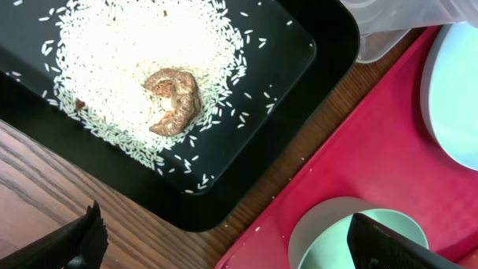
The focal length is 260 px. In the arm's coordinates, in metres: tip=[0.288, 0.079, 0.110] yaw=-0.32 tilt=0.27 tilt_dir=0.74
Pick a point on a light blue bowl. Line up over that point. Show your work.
Light blue bowl: pixel (449, 85)
Where the gripper would land: (206, 146)
Offset right in the picture ≈ 0.221 m
Offset up in the picture ≈ 0.052 m
Picture right, in the arm's axes = (cos(yaw), sin(yaw)) = (cos(-0.32), sin(-0.32)) = (0.949, -0.315)
Picture up, in the arm's axes = (-sin(yaw), cos(yaw)) = (0.315, 0.949)
Move = offset right · picture right + offset up · picture up = 0.221 · (0.949, -0.315) + 0.052 · (0.315, 0.949) = (0.226, -0.020) m
New position = tip + move = (0.288, 0.079) + (0.226, -0.020) = (0.514, 0.059) m
Length of the move = √(0.226² + (-0.020)²) = 0.227 m
Lined up already (within 0.02 m)? 0.227 ≥ 0.02, so no
